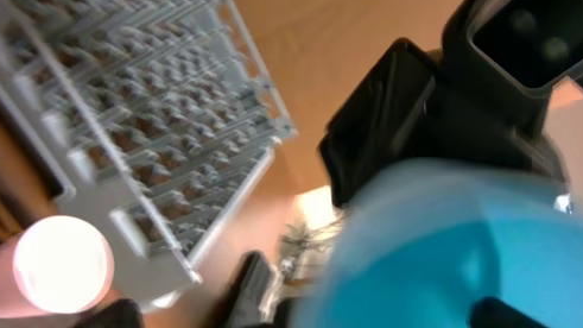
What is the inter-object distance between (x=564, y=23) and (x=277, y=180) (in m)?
0.803

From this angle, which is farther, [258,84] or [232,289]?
[258,84]

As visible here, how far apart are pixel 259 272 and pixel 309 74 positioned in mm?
471

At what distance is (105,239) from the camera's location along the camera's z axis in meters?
0.411

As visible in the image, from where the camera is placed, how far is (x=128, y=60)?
564mm

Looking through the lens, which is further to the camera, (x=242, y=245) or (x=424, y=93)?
(x=242, y=245)

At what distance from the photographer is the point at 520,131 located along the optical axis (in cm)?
17.4

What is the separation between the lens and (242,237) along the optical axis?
0.708m

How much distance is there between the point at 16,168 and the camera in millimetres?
384

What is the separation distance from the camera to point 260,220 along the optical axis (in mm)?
790

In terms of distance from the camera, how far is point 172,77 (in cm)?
65.0

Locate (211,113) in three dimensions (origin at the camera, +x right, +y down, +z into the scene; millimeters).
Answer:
(-144, -91, 710)

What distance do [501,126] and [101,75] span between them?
492 mm

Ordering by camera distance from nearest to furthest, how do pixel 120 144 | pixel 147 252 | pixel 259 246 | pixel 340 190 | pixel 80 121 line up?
pixel 340 190
pixel 80 121
pixel 147 252
pixel 120 144
pixel 259 246

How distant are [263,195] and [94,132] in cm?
49.3

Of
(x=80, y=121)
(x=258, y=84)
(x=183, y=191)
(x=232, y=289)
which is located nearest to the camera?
(x=80, y=121)

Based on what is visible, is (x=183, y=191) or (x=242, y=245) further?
(x=242, y=245)

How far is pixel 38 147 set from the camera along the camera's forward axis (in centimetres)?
38.1

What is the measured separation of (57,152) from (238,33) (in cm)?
49.7

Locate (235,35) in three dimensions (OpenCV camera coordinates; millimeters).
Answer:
(-112, -260, 797)

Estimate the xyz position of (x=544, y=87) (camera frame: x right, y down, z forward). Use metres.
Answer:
(0.109, -0.033, 0.163)

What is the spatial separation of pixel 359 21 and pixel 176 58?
39.5 cm

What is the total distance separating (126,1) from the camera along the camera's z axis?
60.5cm
